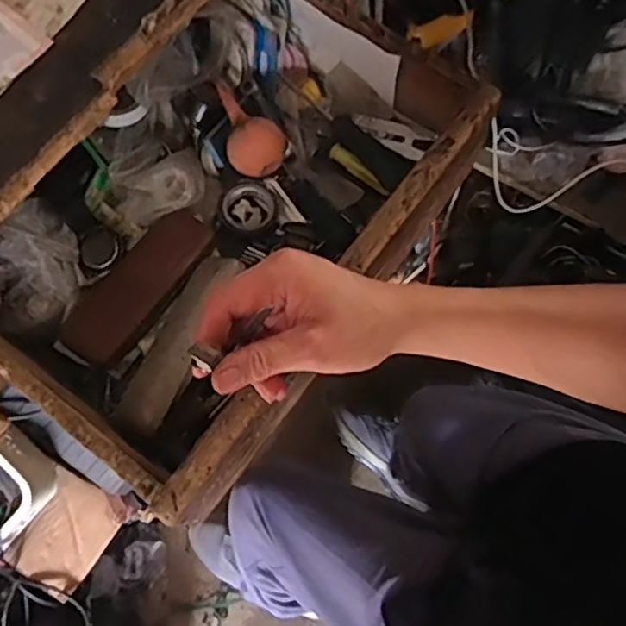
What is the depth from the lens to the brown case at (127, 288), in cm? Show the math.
Opposite edges: (197, 217), (77, 356)
Real size parallel to the image plane ≈ 15.2 cm
Size in pixels = sqrt((197 - 77)^2 + (356 - 217)^2) = 184 px
Focal length ≈ 630 px
Distance from the camera = focal length * real size / size in pixels = 630 * 15.2 / 184 = 52.0 cm
